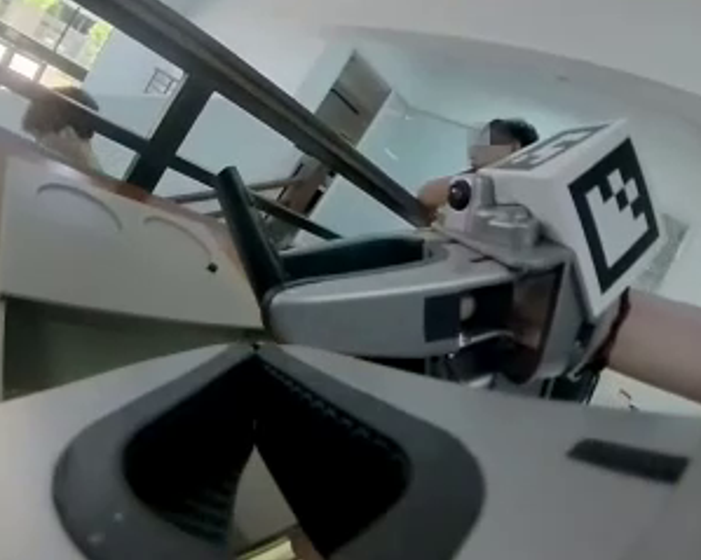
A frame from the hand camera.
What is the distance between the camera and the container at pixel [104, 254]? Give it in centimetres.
22.1 centimetres
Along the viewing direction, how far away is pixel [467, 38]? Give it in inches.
74.2 inches
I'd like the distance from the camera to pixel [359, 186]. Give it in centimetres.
93.8 centimetres
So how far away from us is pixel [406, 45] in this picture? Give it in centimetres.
241.7 centimetres
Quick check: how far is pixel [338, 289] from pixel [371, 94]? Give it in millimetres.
4382 millimetres
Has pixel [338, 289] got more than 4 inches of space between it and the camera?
Yes
